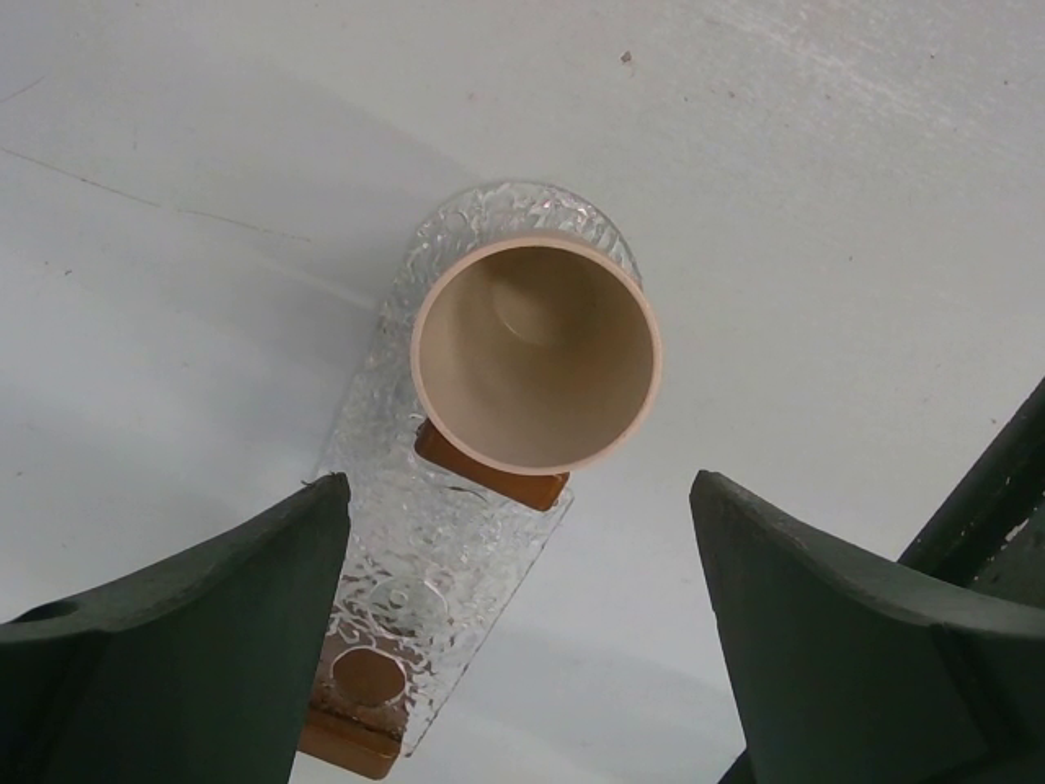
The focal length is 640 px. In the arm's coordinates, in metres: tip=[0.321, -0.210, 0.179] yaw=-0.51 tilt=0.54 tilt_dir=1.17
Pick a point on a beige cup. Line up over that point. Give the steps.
Beige cup: at (534, 350)
Going straight down, the gripper lands at: (545, 320)
Offset right in the image: about -0.005 m
Offset up in the image: about -0.014 m
Image right, in the arm's axes = (cos(yaw), sin(yaw)) = (cos(-0.51), sin(-0.51)) = (0.873, -0.488)
Image up, in the arm's axes = (-sin(yaw), cos(yaw)) = (0.488, 0.873)
Move = offset right * image right + offset up * image up = -0.005 * (0.873, -0.488) + (-0.014) * (0.488, 0.873) = (-0.011, -0.010) m
New position = tip + move = (0.321, -0.210) + (-0.011, -0.010) = (0.310, -0.220) m
Distance to move = sqrt((-0.011)^2 + (-0.010)^2) = 0.015 m
Lined up before the move (within 0.02 m)? 0.015 < 0.02, so yes
